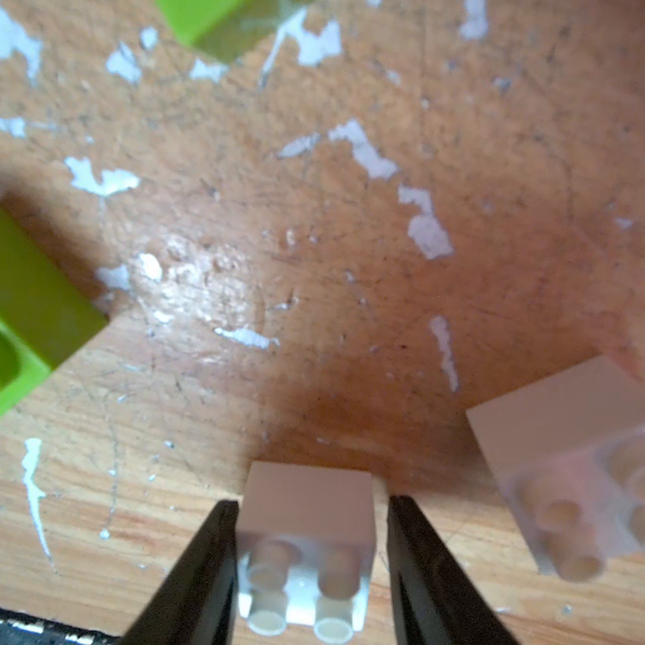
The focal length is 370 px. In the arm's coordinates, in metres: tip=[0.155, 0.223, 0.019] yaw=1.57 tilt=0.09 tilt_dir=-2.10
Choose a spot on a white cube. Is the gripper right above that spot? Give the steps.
White cube: pixel (307, 523)
Where the gripper would land: (316, 519)
Error right in the picture ≈ -0.002 m
Error up in the picture ≈ 0.010 m
Picture right, in the arm's axes = (cos(yaw), sin(yaw)) = (cos(1.57), sin(1.57)) = (0.001, 1.000)
Picture up, in the arm's axes = (-sin(yaw), cos(yaw)) = (-1.000, 0.001)
Move = error right * picture right + error up * picture up = -0.002 * (0.001, 1.000) + 0.010 * (-1.000, 0.001) = (-0.010, -0.002) m
Target = tip + move = (0.155, 0.223) + (-0.010, -0.002) = (0.145, 0.221) m
Distance to move = sqrt((-0.010)^2 + (-0.002)^2) = 0.010 m
Lined up (within 0.02 m)? 0.010 < 0.02, so yes
